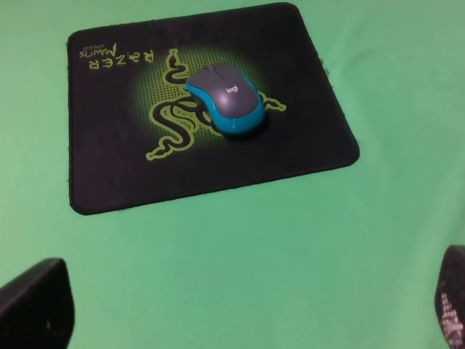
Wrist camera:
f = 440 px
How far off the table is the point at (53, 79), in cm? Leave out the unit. 0.0
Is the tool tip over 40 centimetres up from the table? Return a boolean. false
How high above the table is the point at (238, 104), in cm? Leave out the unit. 3.4
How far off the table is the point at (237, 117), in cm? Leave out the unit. 2.8
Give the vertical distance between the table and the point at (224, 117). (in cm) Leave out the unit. 2.7
